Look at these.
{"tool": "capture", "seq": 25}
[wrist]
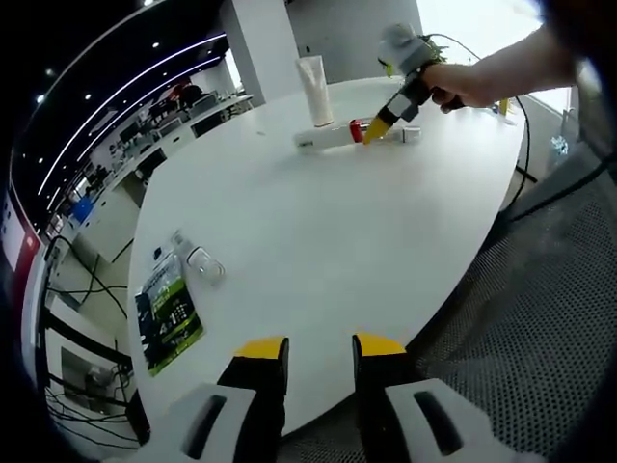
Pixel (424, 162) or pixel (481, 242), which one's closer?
pixel (481, 242)
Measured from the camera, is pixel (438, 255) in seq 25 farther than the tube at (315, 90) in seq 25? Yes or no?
no
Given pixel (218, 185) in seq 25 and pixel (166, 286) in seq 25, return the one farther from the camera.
pixel (218, 185) in seq 25
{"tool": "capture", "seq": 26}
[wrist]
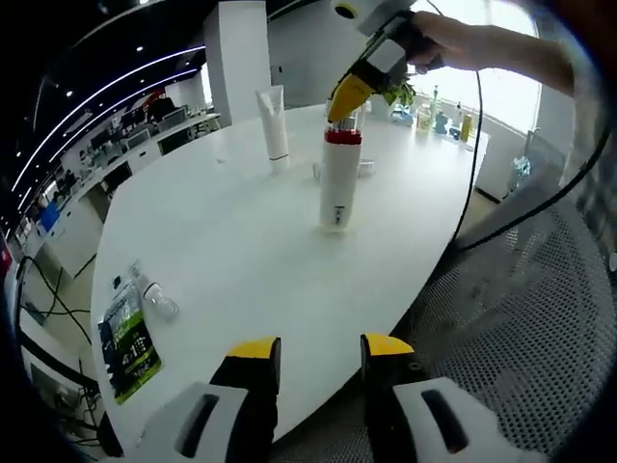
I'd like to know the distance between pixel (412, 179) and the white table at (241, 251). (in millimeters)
353
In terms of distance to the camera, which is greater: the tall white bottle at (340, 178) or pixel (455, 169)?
pixel (455, 169)
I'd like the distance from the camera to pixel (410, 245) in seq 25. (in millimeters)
193
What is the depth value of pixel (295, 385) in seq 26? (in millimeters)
144
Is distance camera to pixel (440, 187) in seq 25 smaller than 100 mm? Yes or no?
no
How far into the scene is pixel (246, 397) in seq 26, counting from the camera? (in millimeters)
48
